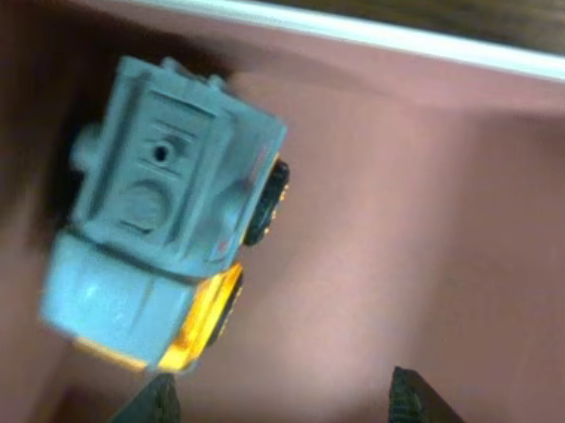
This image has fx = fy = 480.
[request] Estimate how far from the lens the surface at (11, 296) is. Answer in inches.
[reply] In camera coordinates, the surface at (11, 296) has a depth of 5.6 in.
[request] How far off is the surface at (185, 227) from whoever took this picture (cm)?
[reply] The surface at (185, 227) sits 12.8 cm from the camera.
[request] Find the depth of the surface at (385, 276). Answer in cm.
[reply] In this image, the depth of the surface at (385, 276) is roughly 20.2 cm.
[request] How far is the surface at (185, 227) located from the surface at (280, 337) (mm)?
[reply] The direct distance between the surface at (185, 227) and the surface at (280, 337) works out to 93 mm.
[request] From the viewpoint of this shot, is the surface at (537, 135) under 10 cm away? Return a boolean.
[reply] False
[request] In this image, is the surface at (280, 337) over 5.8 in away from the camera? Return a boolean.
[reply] True
